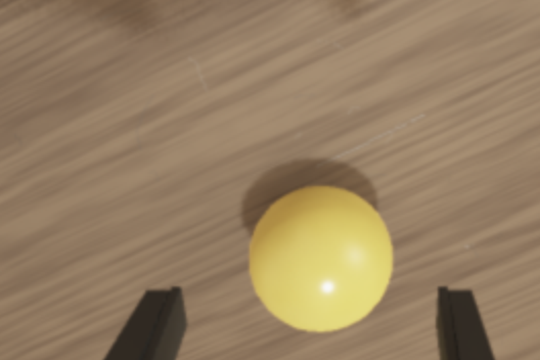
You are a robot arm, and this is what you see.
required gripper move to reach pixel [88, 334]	0.122m to the left, then 0.135m down, then 0.131m forward
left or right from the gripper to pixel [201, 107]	Left
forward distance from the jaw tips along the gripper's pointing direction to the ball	0.083m
